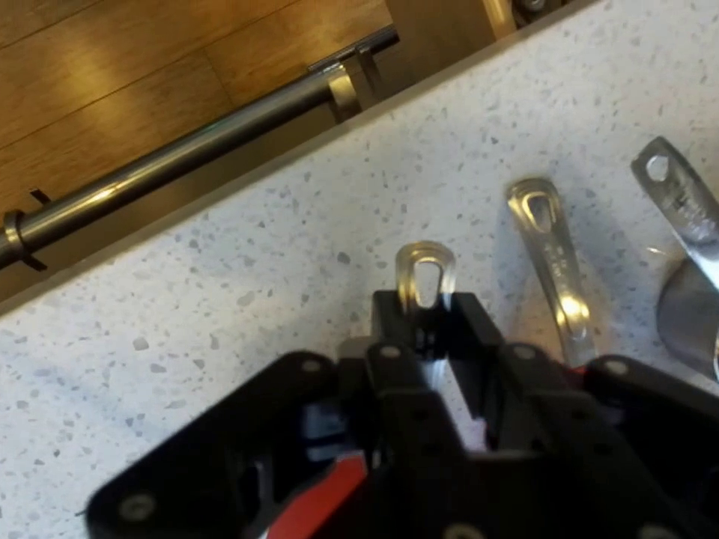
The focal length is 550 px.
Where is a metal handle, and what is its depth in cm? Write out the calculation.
Position in the image: (670, 182)
Endpoints: (673, 229), (715, 200)
Size in the image = √((715 − 673)² + (229 − 200)²) = 51 px
True size ≈ 1.8 cm
Distance from the camera = focal length × true size ÷ size in the image = 550 × 1.8 ÷ 51 = 19.4 cm
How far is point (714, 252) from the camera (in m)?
0.197
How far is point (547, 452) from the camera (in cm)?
9.3
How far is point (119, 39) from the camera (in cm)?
98.5
